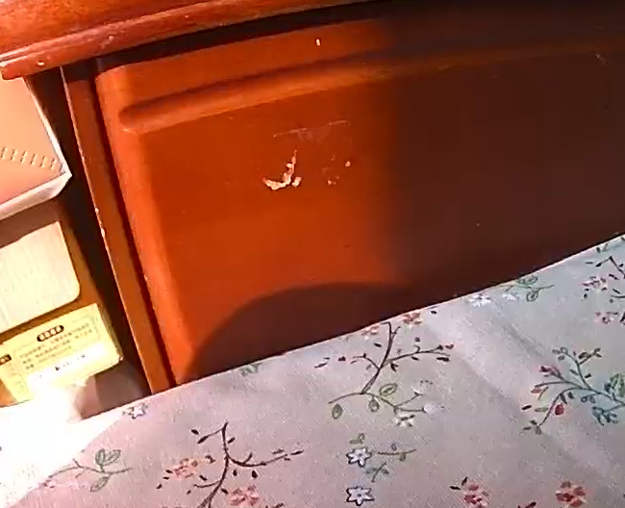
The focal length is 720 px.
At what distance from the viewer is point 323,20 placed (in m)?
0.264

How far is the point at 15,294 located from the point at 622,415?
1.053 ft

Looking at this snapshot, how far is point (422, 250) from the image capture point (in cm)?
32.3

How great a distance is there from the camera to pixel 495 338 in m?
0.295

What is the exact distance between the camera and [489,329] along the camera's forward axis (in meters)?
0.300

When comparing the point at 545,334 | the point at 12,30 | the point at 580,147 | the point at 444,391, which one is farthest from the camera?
the point at 580,147

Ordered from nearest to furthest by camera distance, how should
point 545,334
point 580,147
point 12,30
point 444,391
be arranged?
point 12,30, point 444,391, point 545,334, point 580,147

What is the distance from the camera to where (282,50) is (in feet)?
0.870

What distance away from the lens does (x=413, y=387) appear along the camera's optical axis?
10.91 inches

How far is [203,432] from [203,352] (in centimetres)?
4.6

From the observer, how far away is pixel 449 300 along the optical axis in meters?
0.323

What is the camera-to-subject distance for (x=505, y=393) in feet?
0.876

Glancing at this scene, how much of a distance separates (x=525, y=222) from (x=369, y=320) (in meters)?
0.090

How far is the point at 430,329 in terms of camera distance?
1.012 feet

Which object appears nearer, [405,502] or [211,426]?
[405,502]

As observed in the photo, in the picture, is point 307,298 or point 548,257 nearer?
point 307,298

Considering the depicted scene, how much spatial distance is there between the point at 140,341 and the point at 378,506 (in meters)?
0.135

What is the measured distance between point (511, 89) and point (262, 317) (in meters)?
0.147

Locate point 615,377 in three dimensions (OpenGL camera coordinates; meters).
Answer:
(0.121, -0.047, -0.265)

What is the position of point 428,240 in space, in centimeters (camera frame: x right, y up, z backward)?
(5.2, 0.7, -32.3)

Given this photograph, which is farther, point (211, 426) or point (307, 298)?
point (307, 298)

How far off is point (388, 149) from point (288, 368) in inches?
3.96

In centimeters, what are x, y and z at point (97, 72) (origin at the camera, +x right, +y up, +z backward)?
(-7.9, 6.9, -25.3)
